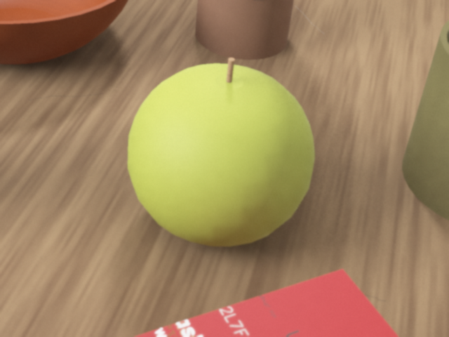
[request] What's the range from the camera to pixel (188,86)? Roughly is fine.
[reply] 30 cm
[request] What's the range from the camera to pixel (24,3)? Roughly is fine.
[reply] 49 cm
[request] What's the range from the camera to pixel (284,207)? Roughly is fine.
[reply] 31 cm
[request] What's the range from the camera to pixel (161,260)? Roughly is fine.
[reply] 33 cm
[request] What's the range from the camera to pixel (189,25)? Roughly is fine.
[reply] 50 cm
